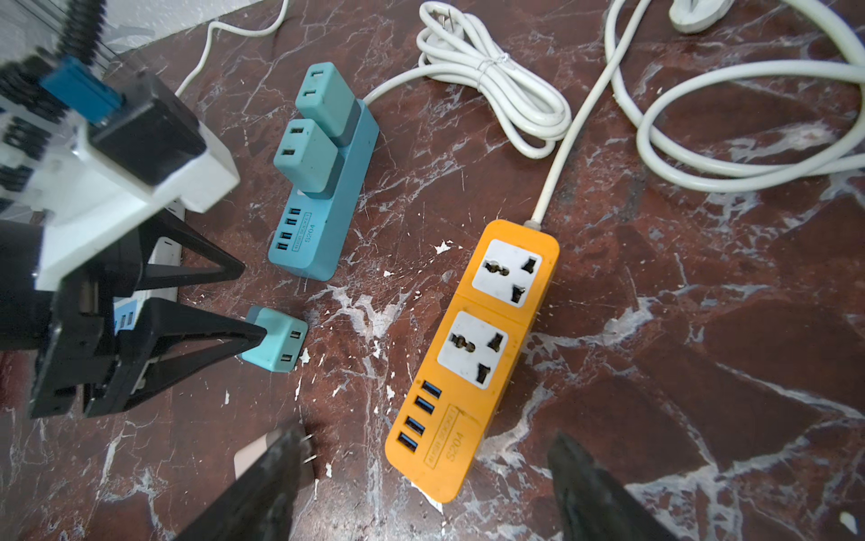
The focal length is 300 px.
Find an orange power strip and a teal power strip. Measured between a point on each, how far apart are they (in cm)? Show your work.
Orange power strip: at (483, 336), depth ≈ 18.6 cm
Teal power strip: at (327, 206), depth ≈ 25.8 cm
Gap across the image ≈ 14.7 cm
Depth gap = 25.8 − 18.6 = 7.2 cm
Straight-line distance = √(gap across the image² + depth gap²) = √(14.7² + 7.2²) = 16.4 cm
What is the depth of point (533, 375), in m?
0.20
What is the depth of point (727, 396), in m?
0.17
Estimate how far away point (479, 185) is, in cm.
25.4
